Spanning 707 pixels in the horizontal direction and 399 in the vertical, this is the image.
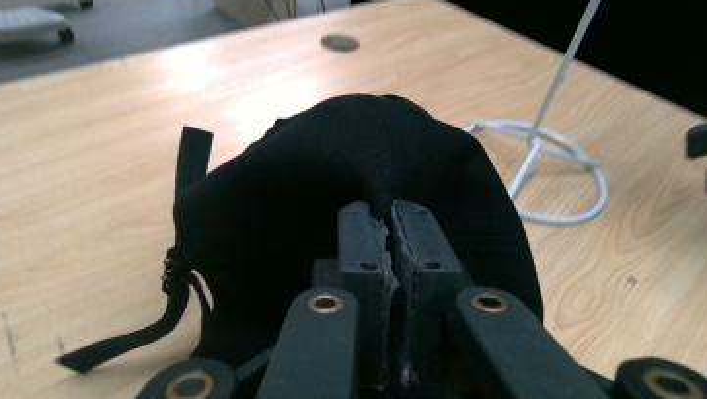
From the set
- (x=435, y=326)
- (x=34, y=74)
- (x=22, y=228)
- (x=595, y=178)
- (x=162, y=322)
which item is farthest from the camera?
(x=34, y=74)

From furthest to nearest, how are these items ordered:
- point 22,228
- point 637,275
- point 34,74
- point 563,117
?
point 34,74, point 563,117, point 637,275, point 22,228

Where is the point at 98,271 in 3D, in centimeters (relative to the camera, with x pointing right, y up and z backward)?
(-15.6, -4.4, -25.0)

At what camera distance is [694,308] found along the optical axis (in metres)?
0.291

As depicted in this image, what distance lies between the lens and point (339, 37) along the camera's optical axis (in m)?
0.534

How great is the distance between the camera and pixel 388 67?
1.616 ft

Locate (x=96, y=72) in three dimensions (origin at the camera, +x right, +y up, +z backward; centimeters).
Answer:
(-25.3, 12.4, -40.7)

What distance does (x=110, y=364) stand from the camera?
8.35 inches

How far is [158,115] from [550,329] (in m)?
0.351

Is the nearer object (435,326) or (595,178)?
(435,326)

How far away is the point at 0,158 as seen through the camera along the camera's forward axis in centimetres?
30.7

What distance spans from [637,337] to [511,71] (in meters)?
0.354

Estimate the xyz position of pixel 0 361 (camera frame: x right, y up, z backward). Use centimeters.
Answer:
(-18.1, -8.3, -20.5)

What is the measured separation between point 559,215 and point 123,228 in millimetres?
326

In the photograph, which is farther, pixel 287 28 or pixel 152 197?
pixel 287 28

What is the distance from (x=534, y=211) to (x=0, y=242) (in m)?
0.377

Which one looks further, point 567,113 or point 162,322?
point 567,113

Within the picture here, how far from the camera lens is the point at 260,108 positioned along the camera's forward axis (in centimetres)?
39.9

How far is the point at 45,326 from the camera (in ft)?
0.726

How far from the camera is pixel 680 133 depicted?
0.462 metres

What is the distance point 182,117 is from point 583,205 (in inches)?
13.85

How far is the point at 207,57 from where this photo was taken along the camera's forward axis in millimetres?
458

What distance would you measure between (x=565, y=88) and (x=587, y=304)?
315mm
